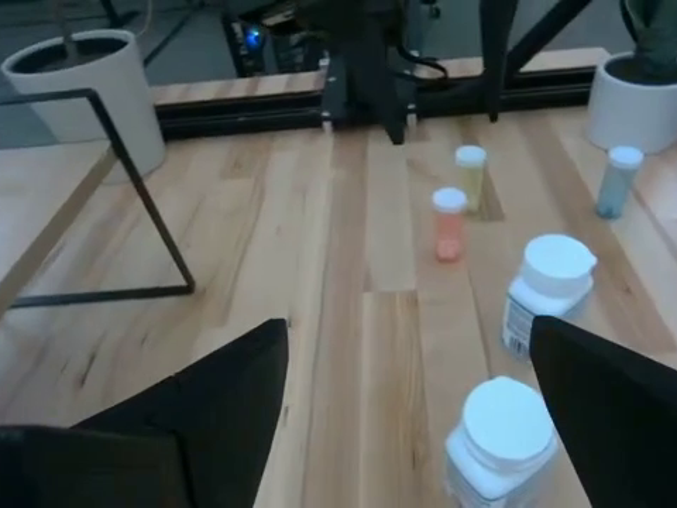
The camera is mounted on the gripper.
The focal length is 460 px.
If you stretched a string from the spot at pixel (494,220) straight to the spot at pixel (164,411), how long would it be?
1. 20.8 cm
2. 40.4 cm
2
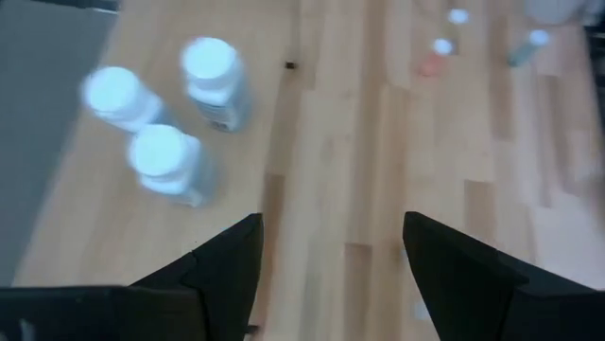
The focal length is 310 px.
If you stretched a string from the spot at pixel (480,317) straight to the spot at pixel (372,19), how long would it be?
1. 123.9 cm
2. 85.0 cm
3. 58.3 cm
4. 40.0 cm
3
